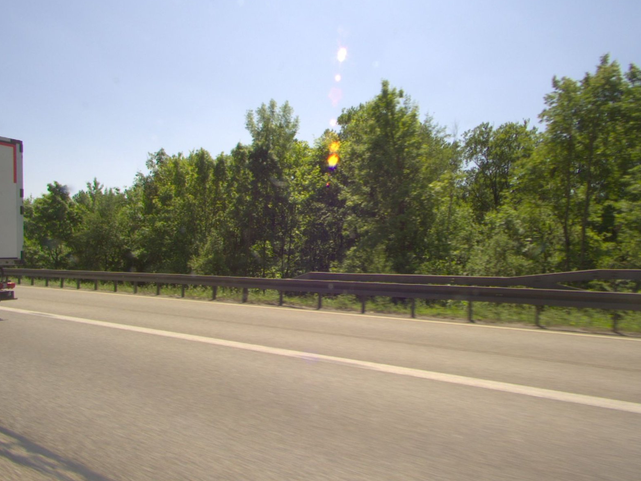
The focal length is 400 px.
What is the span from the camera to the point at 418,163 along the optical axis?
52.4 ft

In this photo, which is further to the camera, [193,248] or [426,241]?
[193,248]

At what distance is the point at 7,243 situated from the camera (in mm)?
8632

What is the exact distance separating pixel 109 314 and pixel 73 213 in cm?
2908

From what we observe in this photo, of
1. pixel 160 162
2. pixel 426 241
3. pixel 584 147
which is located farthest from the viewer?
pixel 160 162

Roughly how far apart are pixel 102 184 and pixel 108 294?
17.7m

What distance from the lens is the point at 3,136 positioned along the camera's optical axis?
28.1 feet

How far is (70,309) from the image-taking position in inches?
402

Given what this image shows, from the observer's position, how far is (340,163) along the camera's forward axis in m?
22.8

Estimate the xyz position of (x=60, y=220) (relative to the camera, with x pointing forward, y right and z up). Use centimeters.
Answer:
(3345, -2173, 158)

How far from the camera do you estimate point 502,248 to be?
60.2 ft

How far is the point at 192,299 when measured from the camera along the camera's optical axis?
12.4 metres

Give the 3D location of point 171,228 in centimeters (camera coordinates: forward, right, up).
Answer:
(2257, -839, 64)

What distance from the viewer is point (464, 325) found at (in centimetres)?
815

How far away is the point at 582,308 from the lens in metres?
7.71

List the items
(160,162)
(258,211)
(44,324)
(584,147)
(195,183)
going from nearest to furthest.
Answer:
(44,324) < (584,147) < (195,183) < (258,211) < (160,162)

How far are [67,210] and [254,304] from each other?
28495 millimetres

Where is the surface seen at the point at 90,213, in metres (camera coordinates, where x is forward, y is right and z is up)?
(27.93, -16.05, 1.80)

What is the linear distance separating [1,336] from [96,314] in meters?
2.55

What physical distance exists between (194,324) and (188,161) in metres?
24.6

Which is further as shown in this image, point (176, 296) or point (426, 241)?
point (426, 241)

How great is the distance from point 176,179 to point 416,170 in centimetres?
1447

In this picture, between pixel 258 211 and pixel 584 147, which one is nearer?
pixel 584 147
